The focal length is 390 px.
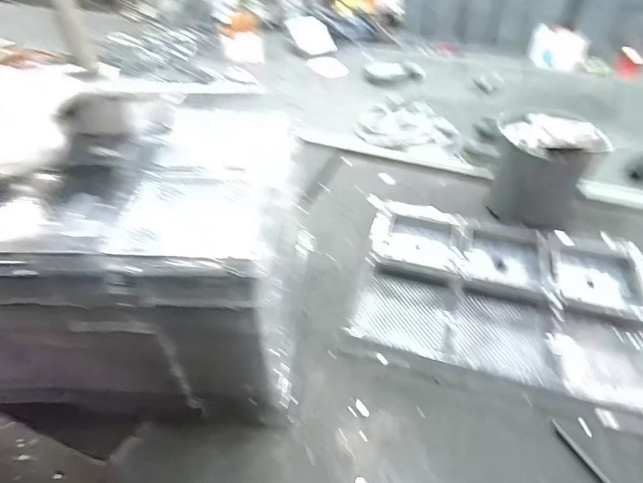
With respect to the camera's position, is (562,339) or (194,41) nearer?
(562,339)

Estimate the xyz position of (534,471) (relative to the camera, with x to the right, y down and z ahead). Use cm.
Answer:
(25.3, 27.2, 45.4)

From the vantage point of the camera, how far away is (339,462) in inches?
18.39

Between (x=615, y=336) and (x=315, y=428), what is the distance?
483mm

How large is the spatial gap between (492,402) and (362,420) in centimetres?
17.9

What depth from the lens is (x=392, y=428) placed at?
49.6 cm

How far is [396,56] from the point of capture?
151.7 cm

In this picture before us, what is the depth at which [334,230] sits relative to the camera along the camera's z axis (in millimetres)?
787

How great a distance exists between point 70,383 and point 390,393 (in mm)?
394

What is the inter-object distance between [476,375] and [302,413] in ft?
0.819

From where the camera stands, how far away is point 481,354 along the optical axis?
57.1 cm

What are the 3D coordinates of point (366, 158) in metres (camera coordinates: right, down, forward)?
(0.117, -0.208, 0.990)

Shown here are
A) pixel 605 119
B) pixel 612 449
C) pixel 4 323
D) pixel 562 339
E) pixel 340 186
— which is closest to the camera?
pixel 4 323

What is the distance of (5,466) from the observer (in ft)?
3.752

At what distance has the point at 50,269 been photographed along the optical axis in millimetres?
352

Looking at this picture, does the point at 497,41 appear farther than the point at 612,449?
Yes

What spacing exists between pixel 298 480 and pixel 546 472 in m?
0.290

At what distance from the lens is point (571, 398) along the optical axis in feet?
1.677

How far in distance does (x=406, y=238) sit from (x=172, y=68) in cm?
127.3

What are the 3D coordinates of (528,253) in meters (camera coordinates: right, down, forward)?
(0.368, 0.021, 0.679)

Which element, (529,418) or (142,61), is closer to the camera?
(529,418)

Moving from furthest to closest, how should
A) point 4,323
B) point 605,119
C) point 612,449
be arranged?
1. point 605,119
2. point 612,449
3. point 4,323

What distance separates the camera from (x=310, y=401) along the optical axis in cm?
51.9
